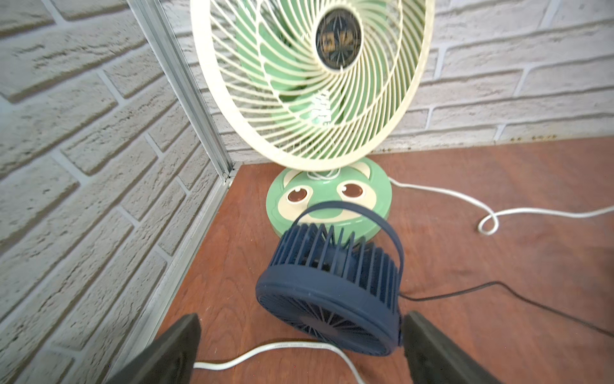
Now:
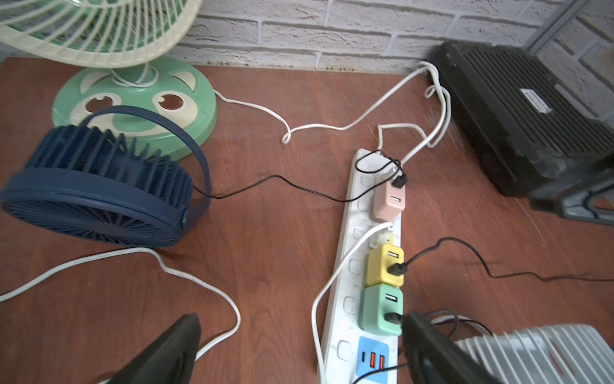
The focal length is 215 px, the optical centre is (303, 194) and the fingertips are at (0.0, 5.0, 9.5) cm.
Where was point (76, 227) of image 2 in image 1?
[293, 317]
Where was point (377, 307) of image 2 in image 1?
out of view
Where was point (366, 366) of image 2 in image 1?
out of view
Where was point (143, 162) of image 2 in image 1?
[350, 253]
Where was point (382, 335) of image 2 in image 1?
out of view
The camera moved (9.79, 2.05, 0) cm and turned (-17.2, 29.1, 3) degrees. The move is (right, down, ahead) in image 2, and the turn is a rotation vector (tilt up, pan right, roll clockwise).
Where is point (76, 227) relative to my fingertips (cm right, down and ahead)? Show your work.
In image 1: (293, 317)
Lens distortion: small
Without the rotation = (293, 317) rotated by (17.2, -29.1, -3) degrees = (184, 256)
Parallax in x = 184 - 76 = 108 px
Pixels from centre = 184 - 303 = -119 px
Depth = (focal length * move right - pixels from centre * move ahead) / parallax = (215 * 9.79 - (-119) * 0) / 108 = (2104.85 - 0) / 108 = 2104.85 / 108 = 19.5 cm
Right of the camera: about -20.7 cm
Down from the camera: about 2.7 cm
From the fingertips = (right, down, depth) - fingertips = (-20.7, 2.7, 19.5) - (0.0, 5.0, 9.5) = (-20.7, -2.3, 10.0) cm
Between the fingers? no
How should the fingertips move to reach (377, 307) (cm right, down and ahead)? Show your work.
In image 1: out of view, so can't triangulate
Estimated depth: about 21.0 cm
Right of the camera: about 7.2 cm
Down from the camera: about 10.3 cm
From the fingertips = (right, down, depth) - fingertips = (7.2, 10.3, 21.0) - (0.0, 5.0, 9.5) = (7.2, 5.3, 11.5) cm
Between the fingers? no
